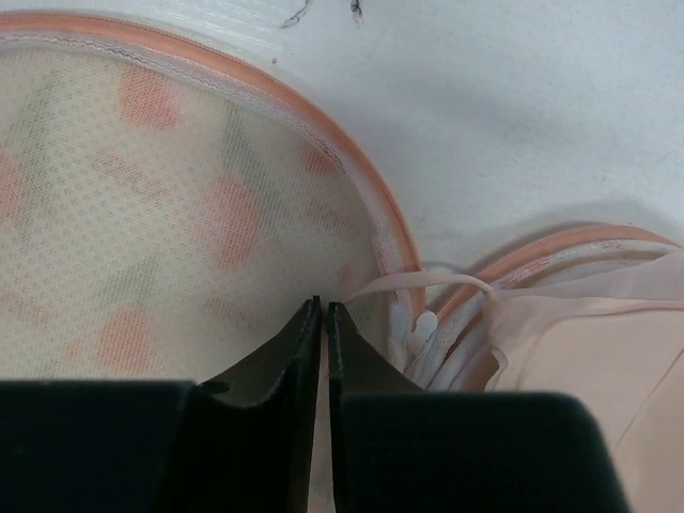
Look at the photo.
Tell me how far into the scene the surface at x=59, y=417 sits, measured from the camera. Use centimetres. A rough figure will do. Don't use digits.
Three centimetres.
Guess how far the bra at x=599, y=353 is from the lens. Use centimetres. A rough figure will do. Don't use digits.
Fifteen centimetres.
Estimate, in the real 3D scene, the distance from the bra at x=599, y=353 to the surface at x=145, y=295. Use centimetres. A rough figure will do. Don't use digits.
Seventeen centimetres.
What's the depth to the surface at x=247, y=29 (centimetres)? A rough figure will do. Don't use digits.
Thirteen centimetres.
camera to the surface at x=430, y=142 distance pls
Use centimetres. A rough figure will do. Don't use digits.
Fifteen centimetres.
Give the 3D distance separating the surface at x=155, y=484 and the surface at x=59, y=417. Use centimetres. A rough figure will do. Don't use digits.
One centimetre.
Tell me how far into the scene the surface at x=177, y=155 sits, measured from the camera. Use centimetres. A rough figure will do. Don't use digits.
Thirteen centimetres.
